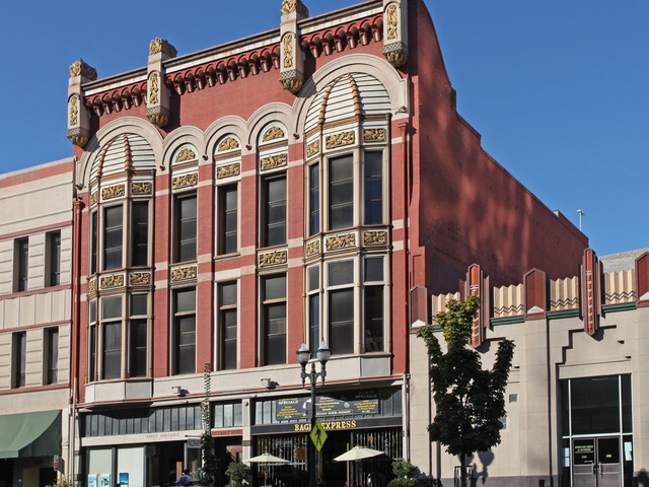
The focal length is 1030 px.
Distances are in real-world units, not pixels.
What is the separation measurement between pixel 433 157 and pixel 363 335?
23.8 ft

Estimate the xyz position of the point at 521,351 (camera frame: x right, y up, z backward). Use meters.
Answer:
(6.40, -3.50, -33.58)

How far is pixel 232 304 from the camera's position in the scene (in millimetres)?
40445

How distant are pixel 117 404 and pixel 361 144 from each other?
14819mm

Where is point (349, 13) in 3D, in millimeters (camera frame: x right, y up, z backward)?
(934, 8634, -38596)

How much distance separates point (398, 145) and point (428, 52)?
4207 millimetres

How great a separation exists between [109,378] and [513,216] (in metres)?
19.5

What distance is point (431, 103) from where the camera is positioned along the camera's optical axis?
3858 centimetres

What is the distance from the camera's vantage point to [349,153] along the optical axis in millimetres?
37482

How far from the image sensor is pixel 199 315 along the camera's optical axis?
134ft

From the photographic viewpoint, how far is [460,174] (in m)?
41.2

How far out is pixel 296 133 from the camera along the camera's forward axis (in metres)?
39.3

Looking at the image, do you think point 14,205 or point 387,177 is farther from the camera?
point 14,205

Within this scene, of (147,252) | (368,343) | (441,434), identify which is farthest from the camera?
(147,252)

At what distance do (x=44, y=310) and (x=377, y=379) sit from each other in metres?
17.5

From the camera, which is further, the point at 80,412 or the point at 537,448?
the point at 80,412

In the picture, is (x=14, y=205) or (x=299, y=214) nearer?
(x=299, y=214)

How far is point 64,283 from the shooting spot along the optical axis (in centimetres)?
4529

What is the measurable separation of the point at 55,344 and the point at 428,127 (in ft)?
64.8

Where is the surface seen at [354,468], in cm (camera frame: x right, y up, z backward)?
(105, -788, -3626)

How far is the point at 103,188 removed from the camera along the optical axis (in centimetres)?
4390

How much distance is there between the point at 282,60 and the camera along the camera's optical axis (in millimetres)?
39664

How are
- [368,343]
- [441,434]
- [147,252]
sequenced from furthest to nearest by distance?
[147,252] > [368,343] > [441,434]
